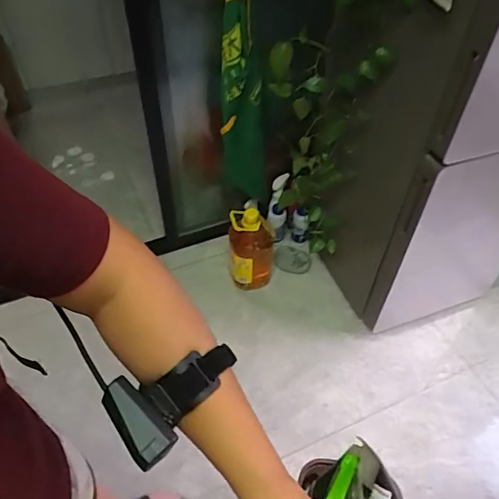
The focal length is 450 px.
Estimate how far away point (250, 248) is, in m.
1.54
